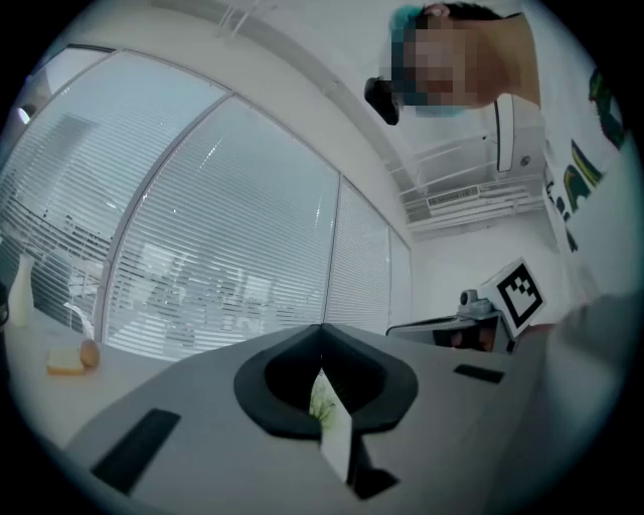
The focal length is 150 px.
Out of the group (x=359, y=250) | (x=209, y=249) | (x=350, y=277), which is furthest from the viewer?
(x=359, y=250)

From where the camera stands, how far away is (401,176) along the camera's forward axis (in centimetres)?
239.3

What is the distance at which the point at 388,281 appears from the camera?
1.732 metres

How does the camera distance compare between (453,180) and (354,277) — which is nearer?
(354,277)

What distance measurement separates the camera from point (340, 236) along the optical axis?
118.4 cm

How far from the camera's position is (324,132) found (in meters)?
1.275

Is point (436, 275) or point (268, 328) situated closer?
point (268, 328)

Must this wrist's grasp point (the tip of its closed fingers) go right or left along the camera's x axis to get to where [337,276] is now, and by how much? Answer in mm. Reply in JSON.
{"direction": "right", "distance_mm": 101}

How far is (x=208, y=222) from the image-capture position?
565 millimetres

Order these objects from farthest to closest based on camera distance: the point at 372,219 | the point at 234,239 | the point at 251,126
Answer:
the point at 372,219 → the point at 251,126 → the point at 234,239

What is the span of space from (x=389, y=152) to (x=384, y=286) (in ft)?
6.912

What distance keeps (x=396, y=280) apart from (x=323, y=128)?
2.029 metres

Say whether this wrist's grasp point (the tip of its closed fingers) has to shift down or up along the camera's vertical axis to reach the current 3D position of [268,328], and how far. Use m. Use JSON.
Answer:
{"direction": "down", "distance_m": 0.308}

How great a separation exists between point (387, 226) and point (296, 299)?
5.476 ft

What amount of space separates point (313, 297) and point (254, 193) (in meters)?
0.688

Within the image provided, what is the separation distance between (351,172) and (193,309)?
1.710 meters

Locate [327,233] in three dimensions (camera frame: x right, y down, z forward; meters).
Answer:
(0.037, -0.161, 1.087)

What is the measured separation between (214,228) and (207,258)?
0.435ft

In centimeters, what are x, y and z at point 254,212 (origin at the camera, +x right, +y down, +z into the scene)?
(-35.1, -22.3, 72.5)

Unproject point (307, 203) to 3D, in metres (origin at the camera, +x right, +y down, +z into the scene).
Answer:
(-0.102, -0.355, 0.992)

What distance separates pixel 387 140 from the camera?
189.0 cm

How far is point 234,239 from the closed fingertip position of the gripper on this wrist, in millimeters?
686

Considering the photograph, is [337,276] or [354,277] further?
[354,277]

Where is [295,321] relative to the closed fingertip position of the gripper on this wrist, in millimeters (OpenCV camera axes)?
(-159, 312, 692)

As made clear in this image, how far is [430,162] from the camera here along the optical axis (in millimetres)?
1956

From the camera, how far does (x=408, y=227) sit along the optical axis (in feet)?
8.852

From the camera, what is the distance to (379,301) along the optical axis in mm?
1511
